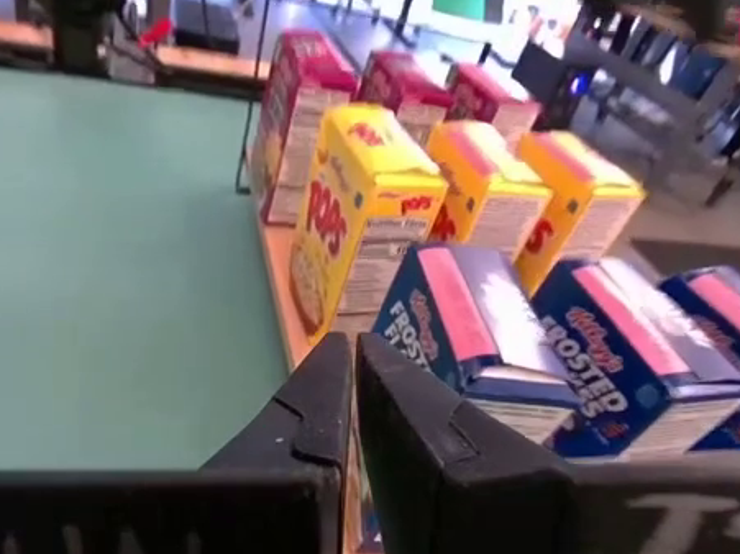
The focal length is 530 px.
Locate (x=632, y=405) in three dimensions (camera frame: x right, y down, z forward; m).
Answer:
(0.092, 0.046, 0.199)

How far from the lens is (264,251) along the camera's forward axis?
15.03 inches

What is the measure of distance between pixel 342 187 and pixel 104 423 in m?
0.185

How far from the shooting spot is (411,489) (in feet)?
0.228

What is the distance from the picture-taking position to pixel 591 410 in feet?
0.699

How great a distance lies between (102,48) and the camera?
22.52 inches

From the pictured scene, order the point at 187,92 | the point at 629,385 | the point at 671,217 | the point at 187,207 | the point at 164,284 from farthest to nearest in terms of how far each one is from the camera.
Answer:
the point at 671,217 > the point at 187,92 > the point at 187,207 > the point at 164,284 > the point at 629,385

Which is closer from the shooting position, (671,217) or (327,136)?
(327,136)

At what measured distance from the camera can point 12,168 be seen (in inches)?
16.79

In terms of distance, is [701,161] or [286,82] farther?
[701,161]

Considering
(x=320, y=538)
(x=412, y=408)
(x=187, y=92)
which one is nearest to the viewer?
(x=320, y=538)

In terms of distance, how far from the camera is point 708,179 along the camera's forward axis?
3723mm

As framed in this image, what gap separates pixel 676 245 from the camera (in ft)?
9.046

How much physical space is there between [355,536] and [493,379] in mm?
113

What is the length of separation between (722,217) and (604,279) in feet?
11.815

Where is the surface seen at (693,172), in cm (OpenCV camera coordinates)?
(204.5, -66.4, 359.9)

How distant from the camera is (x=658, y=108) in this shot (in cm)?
349.0

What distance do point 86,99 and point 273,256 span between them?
1.167ft

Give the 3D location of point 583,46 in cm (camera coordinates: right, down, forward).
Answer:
(140.6, -153.1, 366.9)

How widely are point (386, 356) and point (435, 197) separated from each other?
0.585 feet

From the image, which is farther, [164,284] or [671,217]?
[671,217]

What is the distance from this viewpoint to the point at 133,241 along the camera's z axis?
40.4 cm

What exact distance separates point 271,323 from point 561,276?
0.217m
